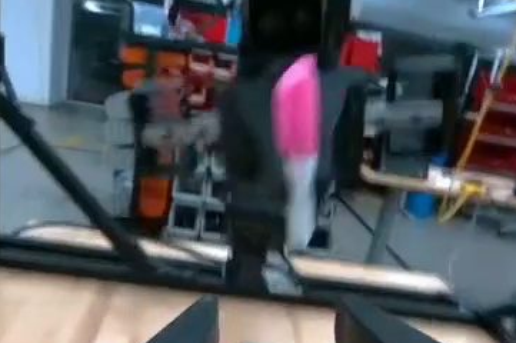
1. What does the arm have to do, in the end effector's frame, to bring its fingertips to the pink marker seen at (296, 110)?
0.014 meters right, 0.039 meters up, 0.078 meters forward
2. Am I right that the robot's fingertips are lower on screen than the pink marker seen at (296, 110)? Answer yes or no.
yes
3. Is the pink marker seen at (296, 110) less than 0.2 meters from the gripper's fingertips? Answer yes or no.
yes
